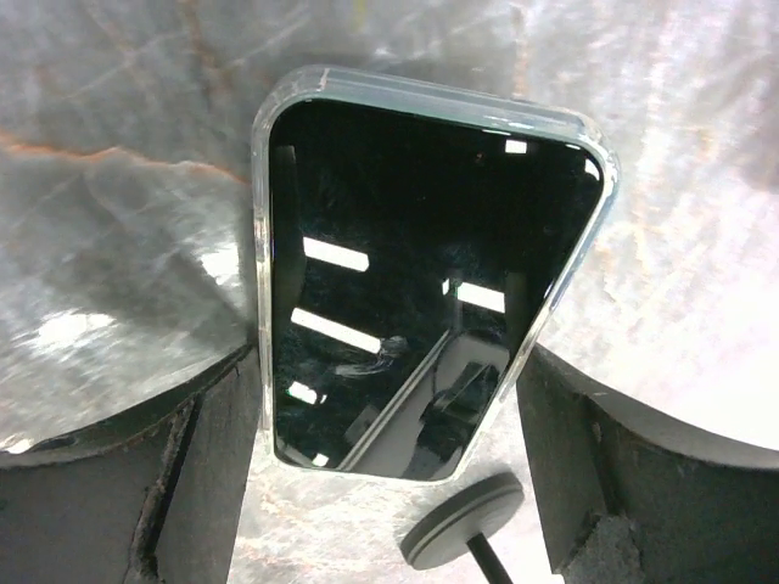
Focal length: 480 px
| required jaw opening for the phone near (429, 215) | 7.6 cm |
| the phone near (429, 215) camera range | 10.5 cm |
